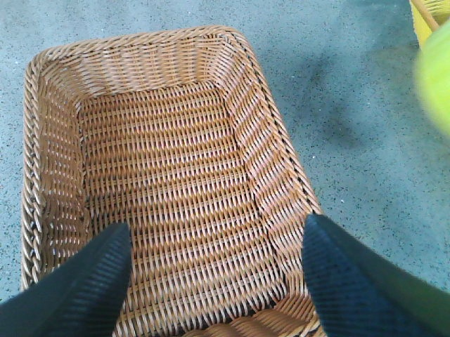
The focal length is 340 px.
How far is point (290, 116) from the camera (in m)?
0.44
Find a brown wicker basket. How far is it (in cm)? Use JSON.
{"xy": [155, 131], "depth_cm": 39.5}
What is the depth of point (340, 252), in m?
0.07
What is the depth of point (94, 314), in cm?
7.3
